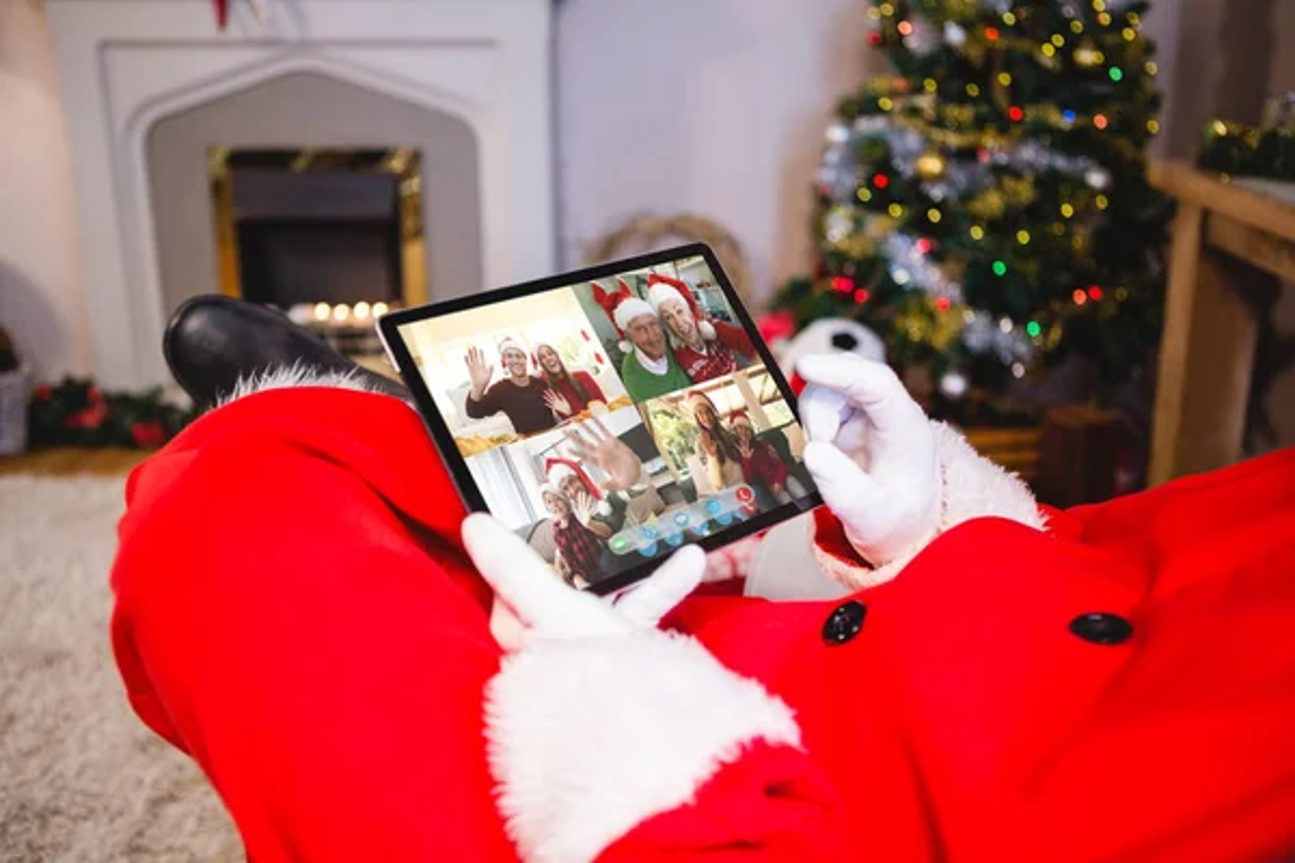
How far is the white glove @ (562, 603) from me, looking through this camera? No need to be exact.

~105 centimeters

